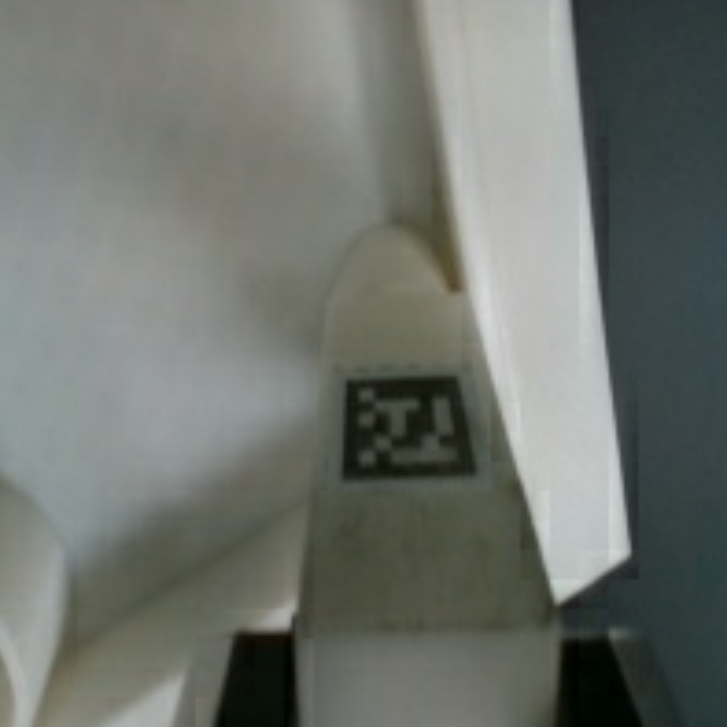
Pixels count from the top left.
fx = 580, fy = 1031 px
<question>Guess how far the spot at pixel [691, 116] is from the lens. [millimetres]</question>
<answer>148</answer>
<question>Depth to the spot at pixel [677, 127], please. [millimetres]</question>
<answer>149</answer>
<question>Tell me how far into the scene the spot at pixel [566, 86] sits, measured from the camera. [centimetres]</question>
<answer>11.8</answer>
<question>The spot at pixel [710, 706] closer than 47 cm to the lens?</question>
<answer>Yes.</answer>
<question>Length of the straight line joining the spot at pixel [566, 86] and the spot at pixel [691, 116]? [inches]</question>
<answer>2.1</answer>
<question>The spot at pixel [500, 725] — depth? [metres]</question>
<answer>0.069</answer>
